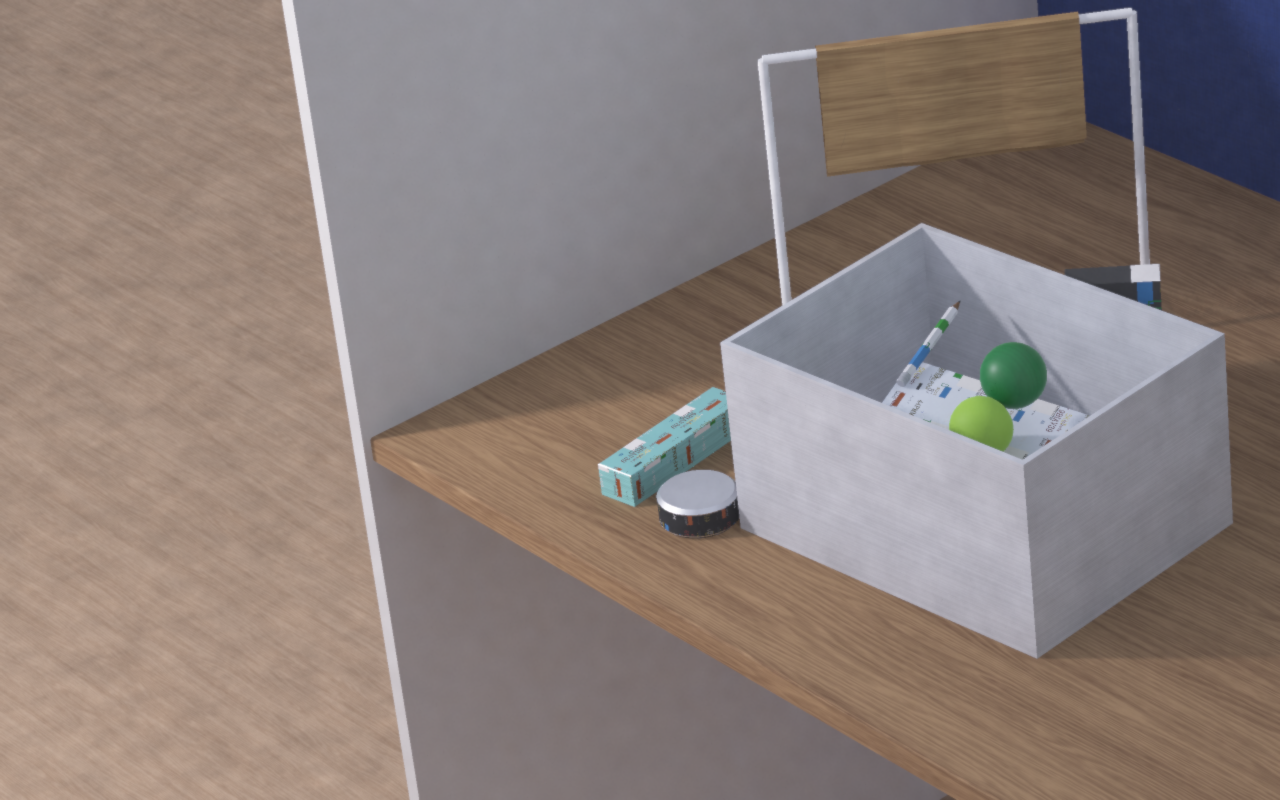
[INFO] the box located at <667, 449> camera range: 15.2 ft.
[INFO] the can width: 0.3 ft.
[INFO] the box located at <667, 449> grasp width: 0.2 ft.
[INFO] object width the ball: 0.2 ft.
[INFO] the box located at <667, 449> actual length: 0.5 ft.
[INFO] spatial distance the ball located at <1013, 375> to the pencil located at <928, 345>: 0.5 ft.
